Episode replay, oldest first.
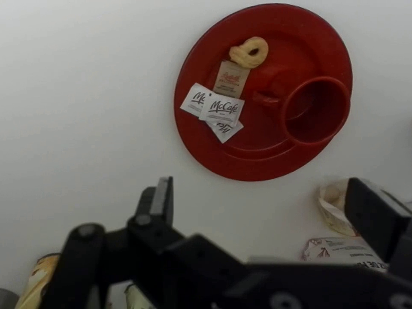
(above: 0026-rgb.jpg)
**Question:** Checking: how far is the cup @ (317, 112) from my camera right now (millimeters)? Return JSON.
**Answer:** {"result_mm": 482}

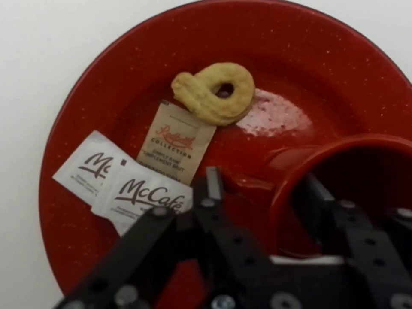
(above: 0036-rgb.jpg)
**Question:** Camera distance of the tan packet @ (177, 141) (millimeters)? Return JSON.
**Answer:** {"result_mm": 224}

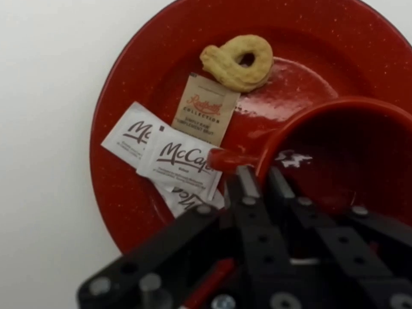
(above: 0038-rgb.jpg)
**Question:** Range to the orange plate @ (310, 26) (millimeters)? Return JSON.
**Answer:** {"result_mm": 240}

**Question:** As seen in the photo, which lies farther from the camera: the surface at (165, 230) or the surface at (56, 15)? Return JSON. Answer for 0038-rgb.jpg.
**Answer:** {"result": "surface at (56, 15)"}

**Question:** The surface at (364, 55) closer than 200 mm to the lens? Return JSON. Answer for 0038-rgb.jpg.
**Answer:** {"result": false}

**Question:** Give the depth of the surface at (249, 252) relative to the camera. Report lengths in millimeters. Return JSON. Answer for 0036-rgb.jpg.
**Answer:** {"result_mm": 92}

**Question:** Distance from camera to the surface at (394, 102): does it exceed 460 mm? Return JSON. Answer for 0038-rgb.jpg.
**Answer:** {"result": false}

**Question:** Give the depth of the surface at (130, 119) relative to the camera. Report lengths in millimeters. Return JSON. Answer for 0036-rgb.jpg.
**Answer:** {"result_mm": 220}

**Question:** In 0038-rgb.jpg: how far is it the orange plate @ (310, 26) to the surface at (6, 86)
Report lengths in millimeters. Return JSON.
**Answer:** {"result_mm": 244}

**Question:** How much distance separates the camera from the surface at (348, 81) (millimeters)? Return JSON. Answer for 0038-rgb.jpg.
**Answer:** {"result_mm": 250}

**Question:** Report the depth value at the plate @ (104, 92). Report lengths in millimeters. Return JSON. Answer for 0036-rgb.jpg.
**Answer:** {"result_mm": 208}

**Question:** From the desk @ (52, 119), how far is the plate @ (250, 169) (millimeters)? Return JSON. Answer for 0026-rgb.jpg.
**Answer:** {"result_mm": 311}

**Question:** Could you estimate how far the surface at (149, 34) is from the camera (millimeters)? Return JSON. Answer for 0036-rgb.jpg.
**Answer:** {"result_mm": 205}

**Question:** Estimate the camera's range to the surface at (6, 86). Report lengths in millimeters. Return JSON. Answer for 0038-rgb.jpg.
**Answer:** {"result_mm": 251}

